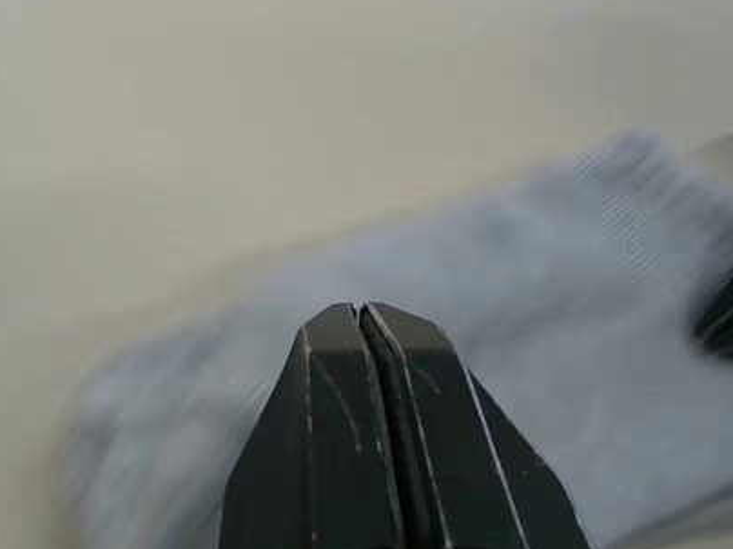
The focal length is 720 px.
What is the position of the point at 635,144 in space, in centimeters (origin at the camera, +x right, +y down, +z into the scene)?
(7.5, -3.7, 20.8)

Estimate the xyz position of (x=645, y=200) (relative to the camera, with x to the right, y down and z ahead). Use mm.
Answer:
(73, -20, 198)

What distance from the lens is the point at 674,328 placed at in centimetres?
17.8

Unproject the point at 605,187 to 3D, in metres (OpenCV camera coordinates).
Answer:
(0.063, -0.023, 0.197)

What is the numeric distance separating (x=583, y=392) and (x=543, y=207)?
52mm

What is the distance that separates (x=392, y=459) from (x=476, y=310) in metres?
0.091

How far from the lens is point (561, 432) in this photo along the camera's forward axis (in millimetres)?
148

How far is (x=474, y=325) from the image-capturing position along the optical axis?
15.2 cm

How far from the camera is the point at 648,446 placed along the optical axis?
157 mm

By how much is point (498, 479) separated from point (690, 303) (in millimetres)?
138

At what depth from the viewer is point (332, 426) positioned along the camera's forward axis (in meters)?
0.067

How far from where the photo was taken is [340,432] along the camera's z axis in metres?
0.066

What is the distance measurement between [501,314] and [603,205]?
2.17 inches

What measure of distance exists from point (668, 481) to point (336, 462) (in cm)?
11.3

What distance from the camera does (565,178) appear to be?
19.5cm

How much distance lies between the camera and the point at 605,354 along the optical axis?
0.166 meters

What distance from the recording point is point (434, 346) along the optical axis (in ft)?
0.253

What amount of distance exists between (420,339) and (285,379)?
0.050 feet
